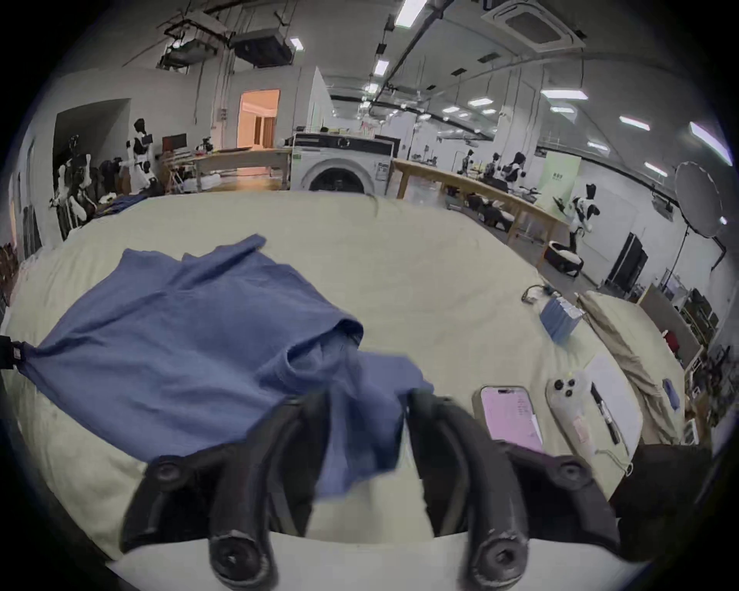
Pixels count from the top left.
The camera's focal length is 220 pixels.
The lit pink screen — depth? Not visible? Then just say NOT_FOUND.
roughly 18.2 centimeters

At what distance from the camera does the spot at pixel (x=549, y=223) appear?
roughly 140.4 centimeters

What is the direct line distance between the spot at pixel (x=438, y=263) and the spot at pixel (x=223, y=301)?
roughly 40.0 centimeters

